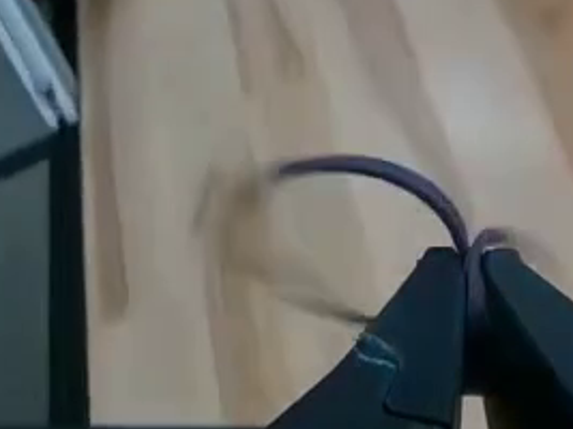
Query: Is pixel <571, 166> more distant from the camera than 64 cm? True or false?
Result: False
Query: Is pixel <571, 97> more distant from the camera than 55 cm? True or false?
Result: False
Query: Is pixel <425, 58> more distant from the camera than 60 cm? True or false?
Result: False
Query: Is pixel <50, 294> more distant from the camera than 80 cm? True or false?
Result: False
